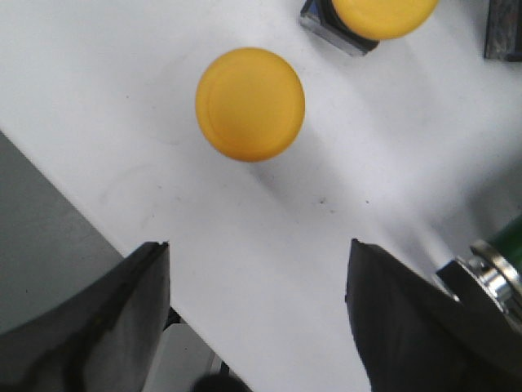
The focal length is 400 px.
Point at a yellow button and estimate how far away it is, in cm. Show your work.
Location: (249, 95)
Edges: (250, 47), (250, 161)
Apparent span = 161 - 47 = 114 px
True span ≈ 3.8 cm
Distance from the camera = focal length · true span / apparent span = 400 · 3.8 / 114 = 13.3 cm
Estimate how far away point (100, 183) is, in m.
0.21
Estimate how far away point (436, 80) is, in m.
0.21
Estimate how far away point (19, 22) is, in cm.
19.7
